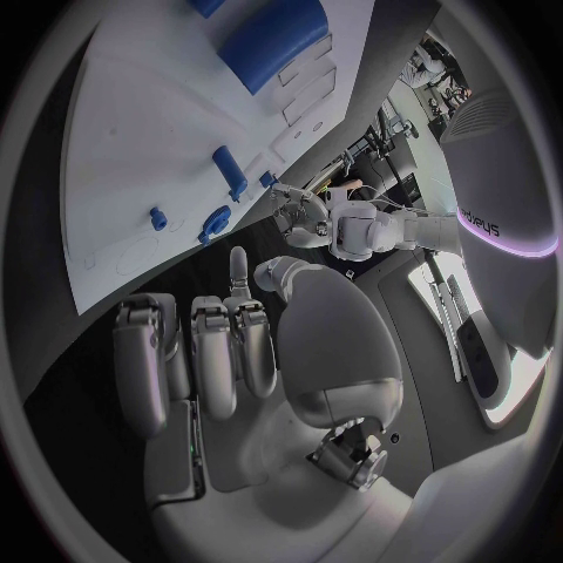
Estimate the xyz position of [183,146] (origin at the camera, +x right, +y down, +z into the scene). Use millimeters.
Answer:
(-67, -77, 85)

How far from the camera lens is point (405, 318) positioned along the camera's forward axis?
180.3cm

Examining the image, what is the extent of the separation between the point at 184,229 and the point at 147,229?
96 millimetres

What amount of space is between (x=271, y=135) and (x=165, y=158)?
0.151 metres

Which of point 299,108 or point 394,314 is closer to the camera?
point 299,108

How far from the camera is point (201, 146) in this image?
98 mm

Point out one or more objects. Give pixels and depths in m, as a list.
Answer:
- task board (153, 154): 0.069 m

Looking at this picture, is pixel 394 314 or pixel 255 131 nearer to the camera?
pixel 255 131

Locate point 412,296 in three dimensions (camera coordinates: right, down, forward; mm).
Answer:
(2065, 190, 1888)

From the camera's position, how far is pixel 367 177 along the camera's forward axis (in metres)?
1.311

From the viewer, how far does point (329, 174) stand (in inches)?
62.88

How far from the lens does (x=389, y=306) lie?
2.070m

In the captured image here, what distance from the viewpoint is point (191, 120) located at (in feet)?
0.240

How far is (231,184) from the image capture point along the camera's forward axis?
0.124 m

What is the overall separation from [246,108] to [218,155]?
45mm

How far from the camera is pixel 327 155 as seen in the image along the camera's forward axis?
51.8 cm

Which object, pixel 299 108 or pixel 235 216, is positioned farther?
pixel 235 216

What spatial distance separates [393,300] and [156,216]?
277.4 cm
